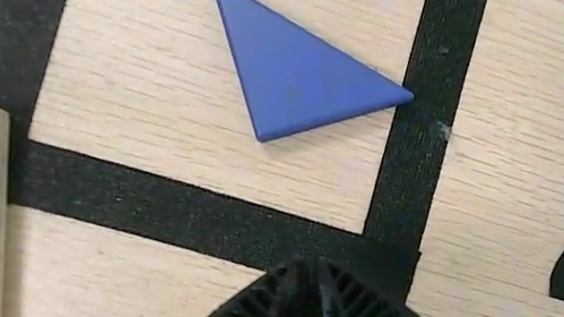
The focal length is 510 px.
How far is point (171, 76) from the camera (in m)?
0.151
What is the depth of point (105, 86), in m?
0.149
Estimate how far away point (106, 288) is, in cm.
15.0
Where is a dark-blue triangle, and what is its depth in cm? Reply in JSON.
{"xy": [295, 70], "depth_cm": 14.6}
